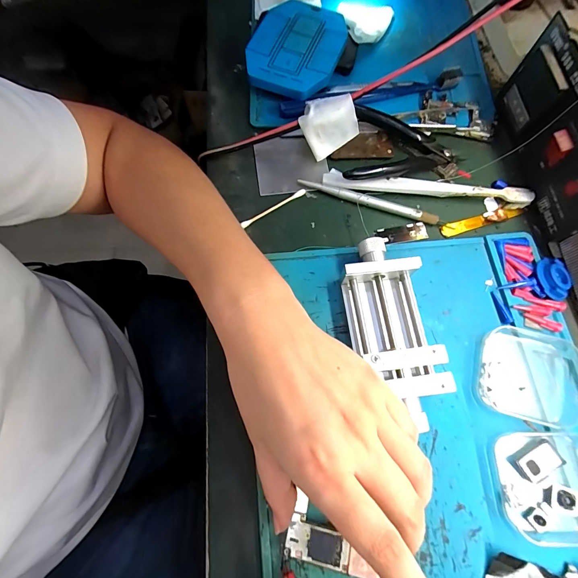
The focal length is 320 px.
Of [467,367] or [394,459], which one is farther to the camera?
[467,367]

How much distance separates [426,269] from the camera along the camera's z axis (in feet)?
0.87

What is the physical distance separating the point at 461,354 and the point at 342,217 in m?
0.15

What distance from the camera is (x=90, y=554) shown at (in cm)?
37.0

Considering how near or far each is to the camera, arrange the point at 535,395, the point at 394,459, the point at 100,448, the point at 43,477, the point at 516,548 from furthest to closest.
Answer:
the point at 100,448, the point at 43,477, the point at 535,395, the point at 516,548, the point at 394,459

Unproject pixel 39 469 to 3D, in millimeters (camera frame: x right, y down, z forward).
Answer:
(-207, 150, 261)

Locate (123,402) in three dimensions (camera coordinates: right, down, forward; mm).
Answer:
(-183, 125, 349)

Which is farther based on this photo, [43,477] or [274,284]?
[43,477]

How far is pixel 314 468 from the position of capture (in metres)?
0.15

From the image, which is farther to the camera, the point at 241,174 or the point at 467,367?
the point at 241,174

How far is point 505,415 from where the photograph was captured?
8.93 inches

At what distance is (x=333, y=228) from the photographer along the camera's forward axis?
0.28m

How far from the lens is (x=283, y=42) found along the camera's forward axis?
29.7cm

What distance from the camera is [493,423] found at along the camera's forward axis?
0.742 ft

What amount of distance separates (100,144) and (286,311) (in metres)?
0.20

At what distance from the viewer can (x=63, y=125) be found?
0.743ft

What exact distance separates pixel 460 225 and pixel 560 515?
21.7cm

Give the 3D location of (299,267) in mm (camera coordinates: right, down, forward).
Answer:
(9, -18, 264)

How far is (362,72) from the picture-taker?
333 mm

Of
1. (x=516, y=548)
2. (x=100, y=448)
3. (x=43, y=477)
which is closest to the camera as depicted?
(x=516, y=548)

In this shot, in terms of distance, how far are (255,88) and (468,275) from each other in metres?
0.27

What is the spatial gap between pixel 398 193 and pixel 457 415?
189 mm

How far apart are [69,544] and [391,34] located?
2.119 ft
